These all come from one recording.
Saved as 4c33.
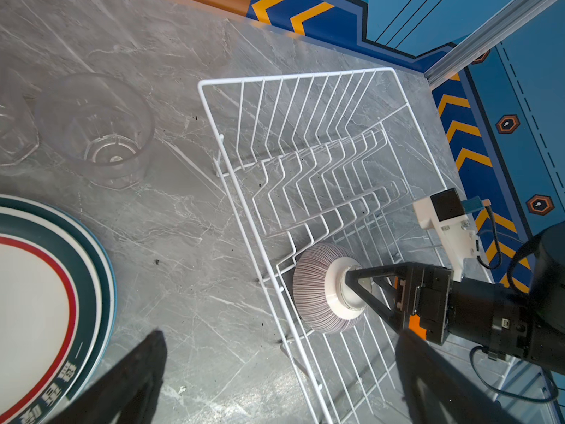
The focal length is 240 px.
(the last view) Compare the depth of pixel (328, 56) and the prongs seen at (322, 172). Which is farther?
Pixel (328, 56)
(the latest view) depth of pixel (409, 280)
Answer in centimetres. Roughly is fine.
Approx. 23 cm
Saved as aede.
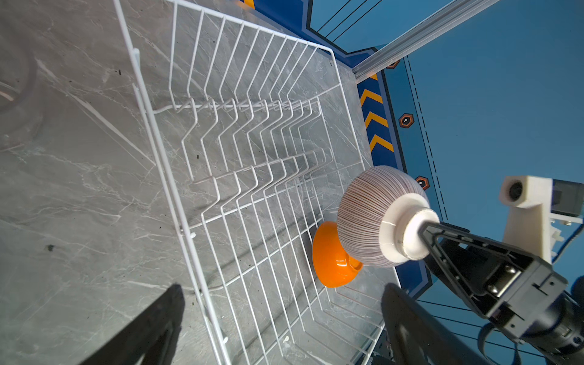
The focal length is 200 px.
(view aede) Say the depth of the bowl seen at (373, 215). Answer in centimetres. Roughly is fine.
Approx. 21 cm
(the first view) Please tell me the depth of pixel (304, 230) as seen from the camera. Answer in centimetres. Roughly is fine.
Approx. 37 cm
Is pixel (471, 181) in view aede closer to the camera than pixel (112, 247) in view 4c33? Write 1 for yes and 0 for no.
0
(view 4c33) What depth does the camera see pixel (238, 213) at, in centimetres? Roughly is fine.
Approx. 33 cm
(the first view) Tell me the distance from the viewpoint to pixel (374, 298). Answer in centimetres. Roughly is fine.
Approx. 26 cm
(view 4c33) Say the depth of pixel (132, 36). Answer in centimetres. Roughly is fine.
Approx. 33 cm
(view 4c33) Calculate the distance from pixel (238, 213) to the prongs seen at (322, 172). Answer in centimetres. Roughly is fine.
Approx. 17 cm
